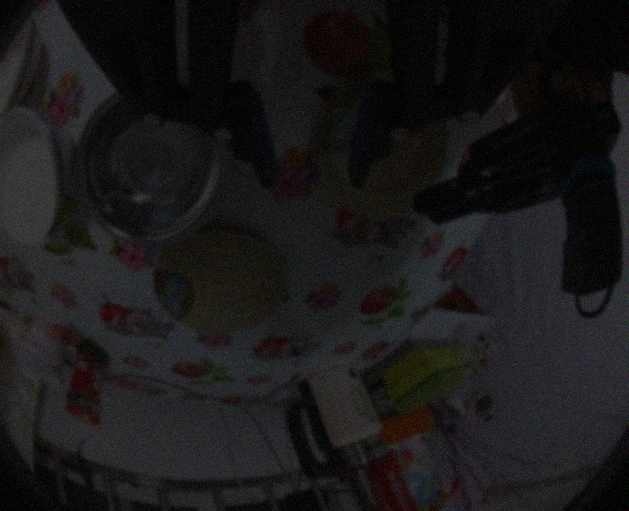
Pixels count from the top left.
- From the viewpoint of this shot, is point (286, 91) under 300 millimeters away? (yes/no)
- yes
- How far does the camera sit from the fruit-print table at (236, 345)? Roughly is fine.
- roughly 333 millimeters
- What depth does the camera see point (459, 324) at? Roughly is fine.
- roughly 616 millimeters
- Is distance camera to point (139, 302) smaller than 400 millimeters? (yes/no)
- yes
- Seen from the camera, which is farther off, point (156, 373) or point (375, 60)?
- point (156, 373)
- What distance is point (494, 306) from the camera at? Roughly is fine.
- roughly 872 millimeters
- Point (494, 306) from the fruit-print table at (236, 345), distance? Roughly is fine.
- roughly 1107 millimeters
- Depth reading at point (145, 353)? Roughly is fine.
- roughly 292 millimeters
